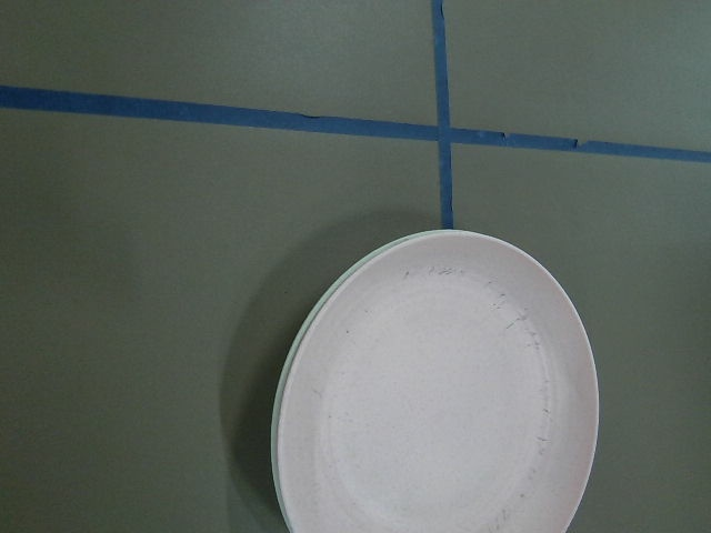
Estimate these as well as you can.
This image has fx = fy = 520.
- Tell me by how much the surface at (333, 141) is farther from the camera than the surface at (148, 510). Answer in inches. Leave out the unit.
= 2
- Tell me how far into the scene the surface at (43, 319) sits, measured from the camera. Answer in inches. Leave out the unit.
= 10
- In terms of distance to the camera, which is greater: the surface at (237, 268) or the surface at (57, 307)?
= surface at (237, 268)
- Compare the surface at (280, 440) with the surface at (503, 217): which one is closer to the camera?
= surface at (280, 440)
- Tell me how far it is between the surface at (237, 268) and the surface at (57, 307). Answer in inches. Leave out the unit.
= 3
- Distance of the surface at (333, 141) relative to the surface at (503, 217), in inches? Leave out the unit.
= 5
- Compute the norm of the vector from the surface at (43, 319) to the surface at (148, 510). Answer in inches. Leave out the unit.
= 4
